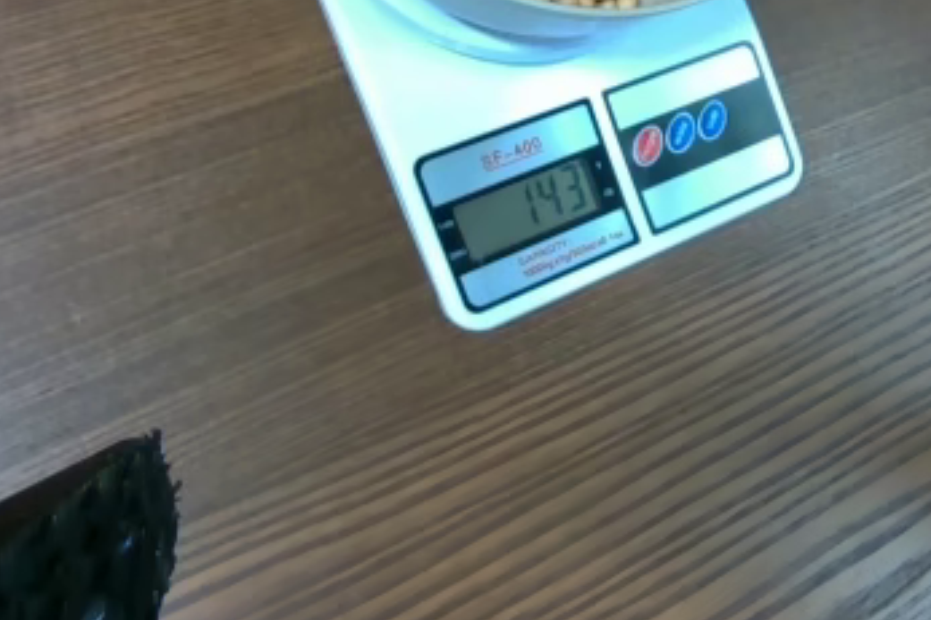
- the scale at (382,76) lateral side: left
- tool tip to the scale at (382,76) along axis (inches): 8
